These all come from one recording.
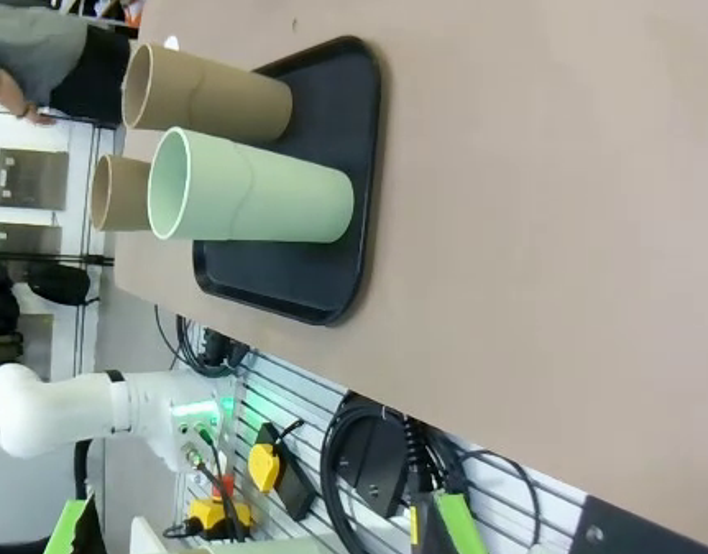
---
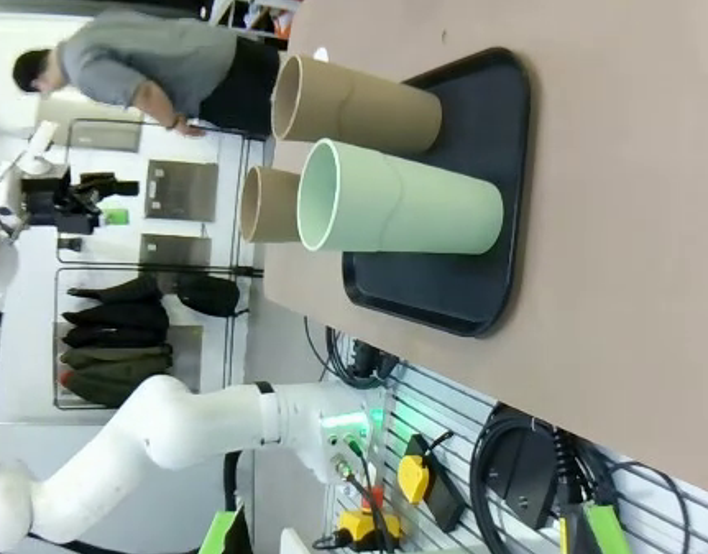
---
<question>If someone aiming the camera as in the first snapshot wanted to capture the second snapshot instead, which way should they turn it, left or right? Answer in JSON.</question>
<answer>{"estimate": "left"}</answer>
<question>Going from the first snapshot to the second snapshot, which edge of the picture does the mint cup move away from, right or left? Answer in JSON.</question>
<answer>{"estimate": "left"}</answer>
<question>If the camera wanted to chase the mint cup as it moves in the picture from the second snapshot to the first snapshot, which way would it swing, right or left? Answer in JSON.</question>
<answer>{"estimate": "left"}</answer>
